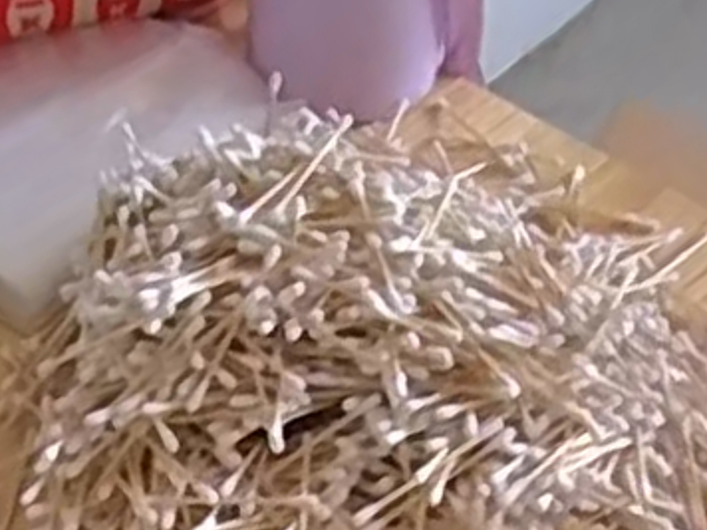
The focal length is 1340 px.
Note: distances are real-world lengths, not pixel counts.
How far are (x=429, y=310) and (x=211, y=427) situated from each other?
98 mm

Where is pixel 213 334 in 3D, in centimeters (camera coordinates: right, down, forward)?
(-5.5, 2.7, 52.0)

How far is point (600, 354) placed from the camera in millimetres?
546

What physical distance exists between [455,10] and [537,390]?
0.895 feet

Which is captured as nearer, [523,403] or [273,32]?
[523,403]

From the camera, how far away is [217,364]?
0.518 metres

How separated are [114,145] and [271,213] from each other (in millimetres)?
152

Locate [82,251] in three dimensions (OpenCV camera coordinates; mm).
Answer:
(-118, -6, 580)

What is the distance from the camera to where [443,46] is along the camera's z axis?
2.446ft

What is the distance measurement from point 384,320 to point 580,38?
1371mm

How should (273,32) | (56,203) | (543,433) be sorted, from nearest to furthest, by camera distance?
(543,433) → (56,203) → (273,32)

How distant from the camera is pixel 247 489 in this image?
1.680 feet

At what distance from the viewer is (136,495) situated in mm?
510

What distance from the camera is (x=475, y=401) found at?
0.525 metres

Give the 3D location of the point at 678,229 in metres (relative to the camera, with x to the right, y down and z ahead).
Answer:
(0.164, -0.018, 0.694)

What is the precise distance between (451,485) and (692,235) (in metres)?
0.258

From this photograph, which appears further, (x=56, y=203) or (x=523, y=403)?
(x=56, y=203)

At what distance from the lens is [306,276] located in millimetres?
528

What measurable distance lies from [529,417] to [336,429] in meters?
0.075

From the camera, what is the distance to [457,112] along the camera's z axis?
0.748m

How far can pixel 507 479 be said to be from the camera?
19.65 inches

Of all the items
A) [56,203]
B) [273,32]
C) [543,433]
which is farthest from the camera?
[273,32]
